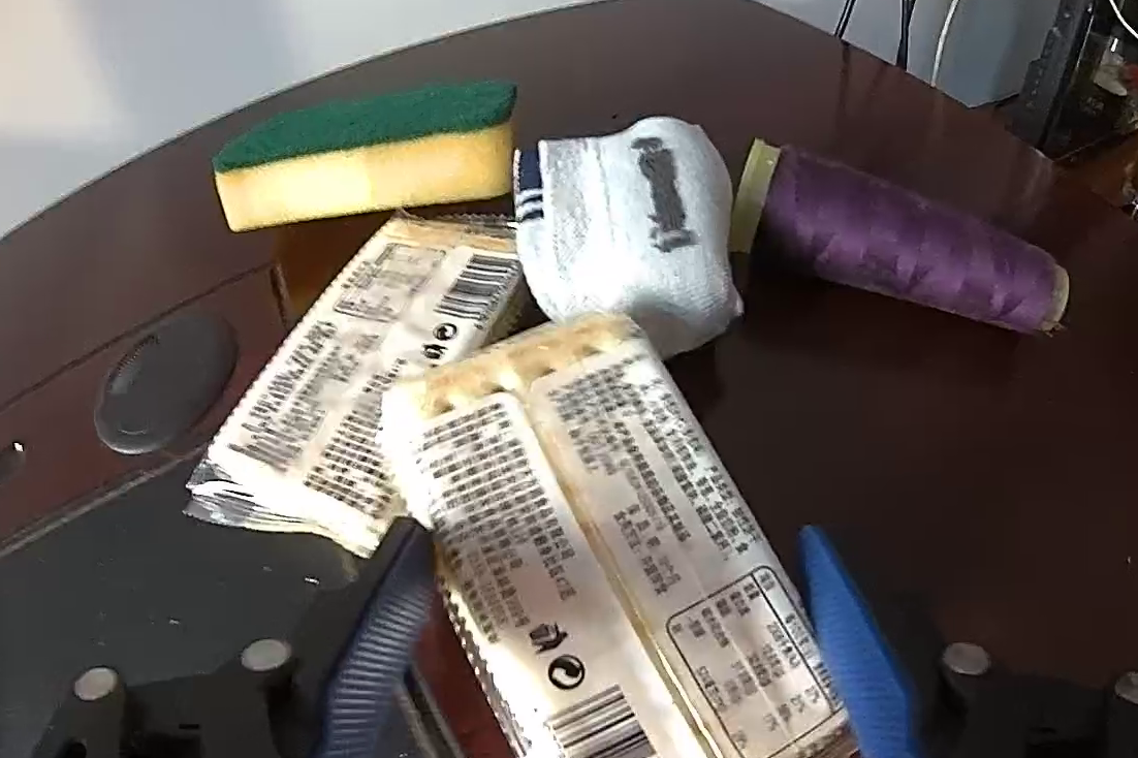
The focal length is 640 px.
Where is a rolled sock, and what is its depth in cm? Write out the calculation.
Location: (628, 229)
Edge pixels: (517, 252), (729, 231)
Span in the image = √((729 − 517)² + (252 − 231)²) = 213 px
Actual span ≈ 5.6 cm
Depth = focal length × actual span / span in the image = 640 × 5.6 / 213 = 16.8 cm
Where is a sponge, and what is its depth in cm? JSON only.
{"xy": [370, 157], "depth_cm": 18.6}
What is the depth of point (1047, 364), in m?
0.171
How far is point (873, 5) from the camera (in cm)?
52.6
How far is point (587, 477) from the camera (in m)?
0.114
